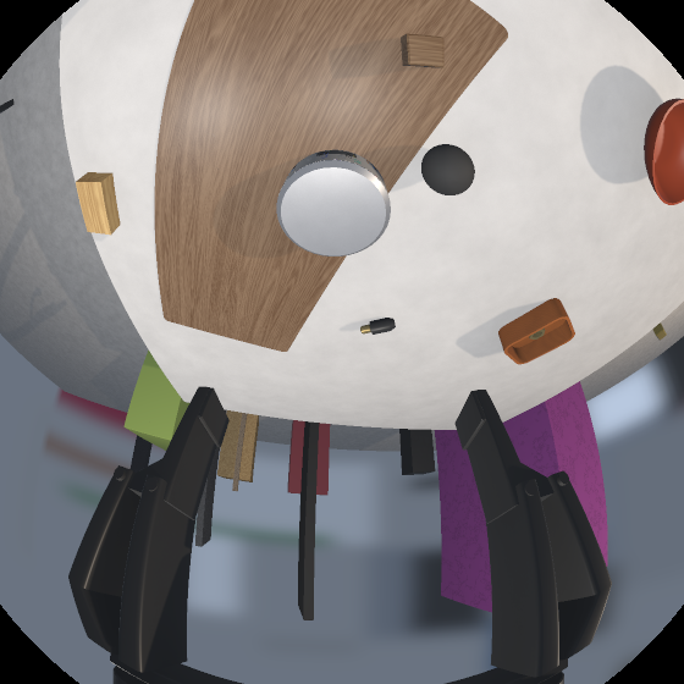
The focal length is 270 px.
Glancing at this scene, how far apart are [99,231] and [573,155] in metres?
0.46

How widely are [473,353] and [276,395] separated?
406 millimetres

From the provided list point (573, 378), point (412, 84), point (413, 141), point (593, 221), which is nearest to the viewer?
point (412, 84)

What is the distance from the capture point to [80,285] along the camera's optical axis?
1.08m

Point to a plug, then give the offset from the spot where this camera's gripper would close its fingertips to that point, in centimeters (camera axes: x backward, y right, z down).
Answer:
(379, 326), offset (-23.0, 4.6, -4.5)

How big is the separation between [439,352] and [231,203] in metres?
0.35

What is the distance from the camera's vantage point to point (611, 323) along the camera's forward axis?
320mm

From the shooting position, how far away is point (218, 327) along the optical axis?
0.36 metres

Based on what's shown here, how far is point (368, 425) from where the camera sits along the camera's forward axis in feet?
2.49

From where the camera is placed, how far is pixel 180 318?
1.107 ft

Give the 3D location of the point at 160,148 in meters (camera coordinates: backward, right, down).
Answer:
(-0.144, -0.150, -0.160)

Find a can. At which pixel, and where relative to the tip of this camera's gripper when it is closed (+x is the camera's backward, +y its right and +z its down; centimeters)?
[334,204], offset (-7.2, -0.6, -12.3)

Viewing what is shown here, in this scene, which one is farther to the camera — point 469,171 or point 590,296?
point 590,296

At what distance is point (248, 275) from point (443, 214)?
0.684ft

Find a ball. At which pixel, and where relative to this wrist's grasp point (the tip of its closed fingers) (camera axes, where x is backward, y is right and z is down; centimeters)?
(447, 170), offset (-4.1, 6.9, -13.9)

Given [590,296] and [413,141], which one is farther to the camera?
[590,296]

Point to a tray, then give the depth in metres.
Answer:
(534, 324), 0.302 metres

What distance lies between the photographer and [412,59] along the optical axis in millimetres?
90

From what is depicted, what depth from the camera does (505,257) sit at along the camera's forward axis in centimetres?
24.3

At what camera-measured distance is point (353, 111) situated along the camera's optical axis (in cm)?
13.9

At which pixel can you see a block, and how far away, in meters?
(98,202), 0.154 meters

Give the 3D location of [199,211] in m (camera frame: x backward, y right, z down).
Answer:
(-0.204, -0.131, -0.120)

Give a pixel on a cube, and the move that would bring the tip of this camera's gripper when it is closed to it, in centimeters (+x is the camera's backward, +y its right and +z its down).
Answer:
(423, 54), offset (1.5, 4.7, -19.4)
